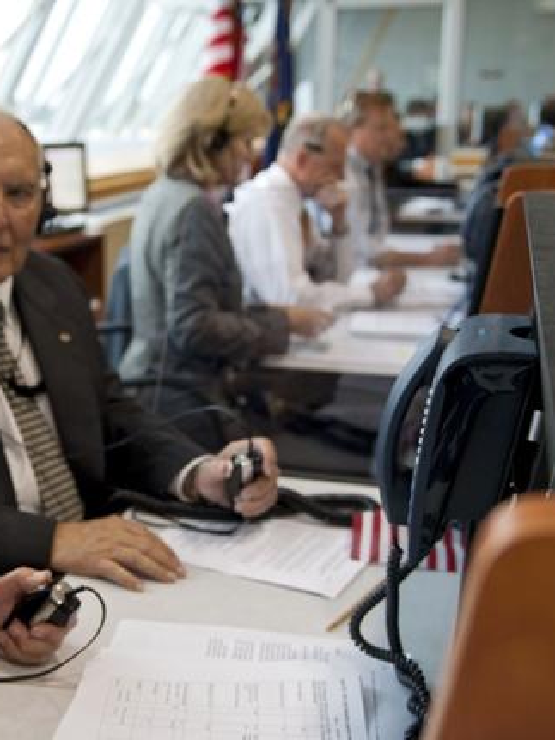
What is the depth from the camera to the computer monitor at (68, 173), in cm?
421.1
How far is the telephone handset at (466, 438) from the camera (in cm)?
87.7
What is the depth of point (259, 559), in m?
1.452
